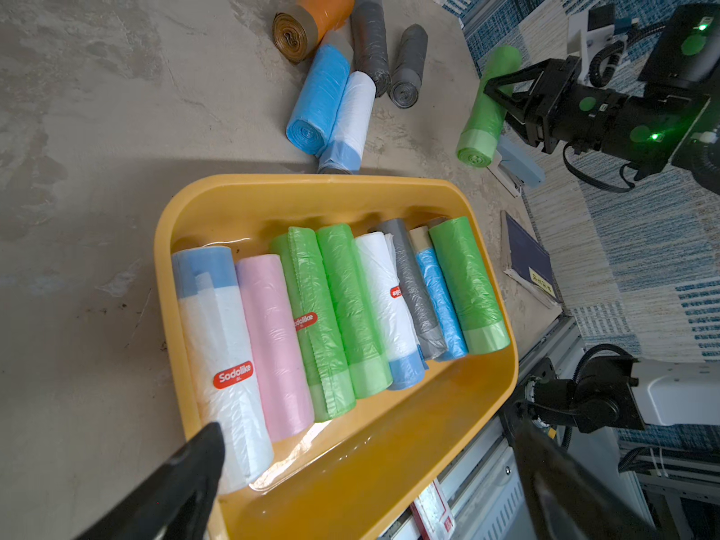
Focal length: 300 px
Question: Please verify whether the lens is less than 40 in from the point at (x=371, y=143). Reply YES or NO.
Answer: YES

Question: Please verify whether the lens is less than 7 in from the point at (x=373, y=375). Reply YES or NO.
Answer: NO

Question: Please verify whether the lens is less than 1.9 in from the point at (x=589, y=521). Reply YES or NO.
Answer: NO

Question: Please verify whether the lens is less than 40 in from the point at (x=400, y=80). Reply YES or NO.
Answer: YES

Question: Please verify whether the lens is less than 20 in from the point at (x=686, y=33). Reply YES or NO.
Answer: YES

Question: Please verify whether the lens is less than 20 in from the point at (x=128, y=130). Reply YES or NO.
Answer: YES

